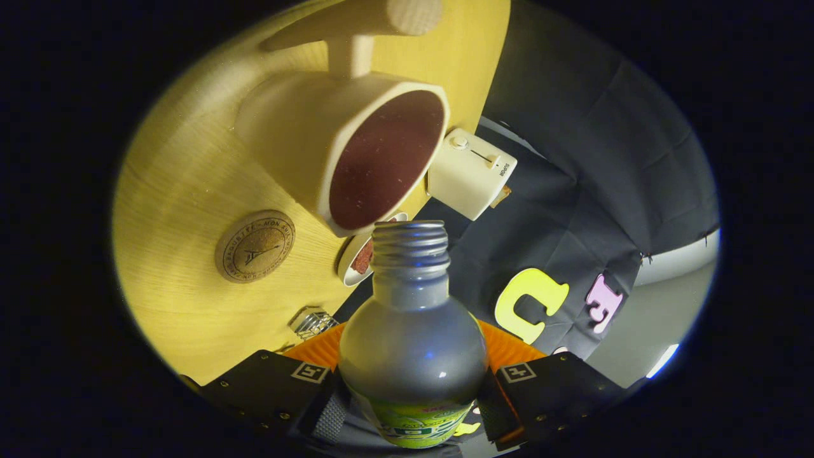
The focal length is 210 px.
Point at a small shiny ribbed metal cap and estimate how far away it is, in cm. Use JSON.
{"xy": [411, 246], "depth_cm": 7.7}
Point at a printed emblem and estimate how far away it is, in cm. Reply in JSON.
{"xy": [255, 247], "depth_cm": 16.3}
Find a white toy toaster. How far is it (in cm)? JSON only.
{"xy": [470, 172], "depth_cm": 37.4}
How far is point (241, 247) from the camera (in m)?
0.146
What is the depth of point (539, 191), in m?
0.762
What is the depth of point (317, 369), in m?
0.064
